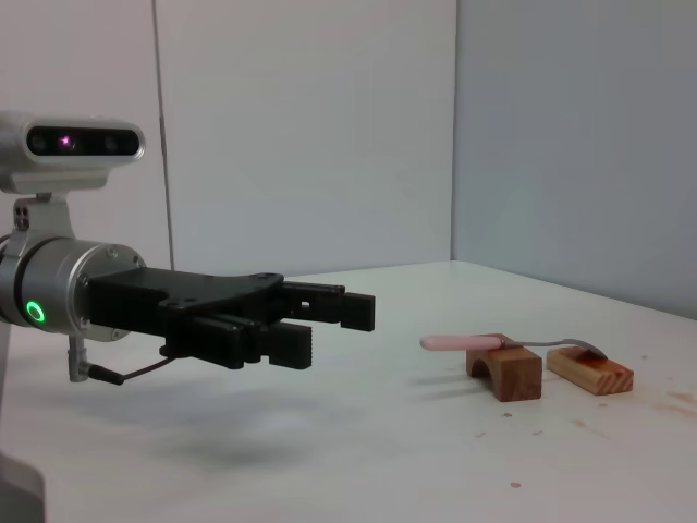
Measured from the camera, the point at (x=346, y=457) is 37.0 cm away.
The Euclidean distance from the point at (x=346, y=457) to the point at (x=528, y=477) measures 9.8 cm.
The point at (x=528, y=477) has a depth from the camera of 34.6 cm.
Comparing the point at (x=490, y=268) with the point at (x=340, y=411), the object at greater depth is the point at (x=490, y=268).
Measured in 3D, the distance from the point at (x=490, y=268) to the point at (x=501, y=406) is 50.1 cm.
